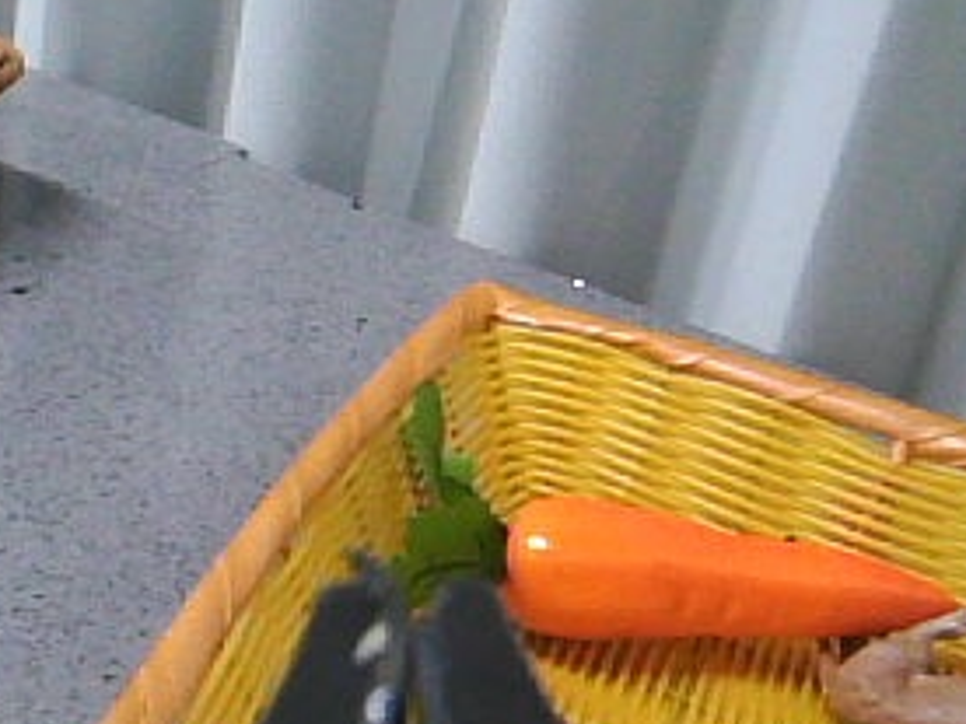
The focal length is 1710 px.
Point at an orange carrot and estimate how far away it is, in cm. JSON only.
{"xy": [593, 568], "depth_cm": 49.5}
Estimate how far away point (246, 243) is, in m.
0.739
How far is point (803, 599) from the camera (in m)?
0.506
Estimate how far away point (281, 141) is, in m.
0.836
